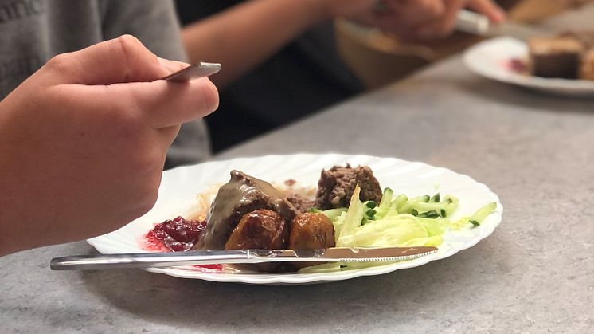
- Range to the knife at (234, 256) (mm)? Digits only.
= 623
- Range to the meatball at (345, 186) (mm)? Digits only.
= 711
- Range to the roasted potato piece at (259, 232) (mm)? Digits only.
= 640
